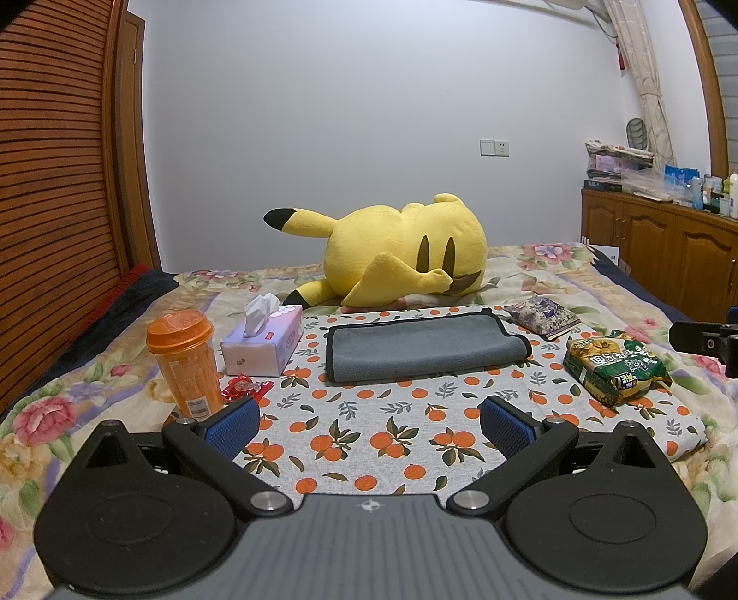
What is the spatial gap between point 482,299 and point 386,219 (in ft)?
0.979

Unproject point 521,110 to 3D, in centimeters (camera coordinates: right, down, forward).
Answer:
(85.6, -119.8, 156.8)

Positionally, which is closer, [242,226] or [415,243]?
[415,243]

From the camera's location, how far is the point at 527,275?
0.925 m

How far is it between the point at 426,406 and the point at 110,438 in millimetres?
376

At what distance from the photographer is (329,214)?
70.24 inches

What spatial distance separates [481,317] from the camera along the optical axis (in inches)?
24.50

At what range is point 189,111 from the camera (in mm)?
1489

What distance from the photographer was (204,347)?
0.349 metres

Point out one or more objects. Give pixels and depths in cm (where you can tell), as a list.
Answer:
- orange bottle (185, 360): 33.4 cm
- red wrapper (242, 388)
- green noodle packet (614, 365): 37.9 cm
- yellow plush toy (401, 254)
- grey towel (425, 346): 53.0 cm
- orange-print cloth (369, 429): 38.0 cm

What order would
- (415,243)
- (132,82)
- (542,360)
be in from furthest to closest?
(132,82)
(415,243)
(542,360)

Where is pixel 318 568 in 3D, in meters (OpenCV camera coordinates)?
(-0.008, 0.039, 0.043)

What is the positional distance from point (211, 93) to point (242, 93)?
19.8 cm

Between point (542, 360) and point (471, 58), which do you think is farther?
point (471, 58)

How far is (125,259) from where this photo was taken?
0.809m

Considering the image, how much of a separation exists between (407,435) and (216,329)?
1.710 ft

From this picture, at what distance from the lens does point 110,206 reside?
0.722 meters

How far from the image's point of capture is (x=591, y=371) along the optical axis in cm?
39.3
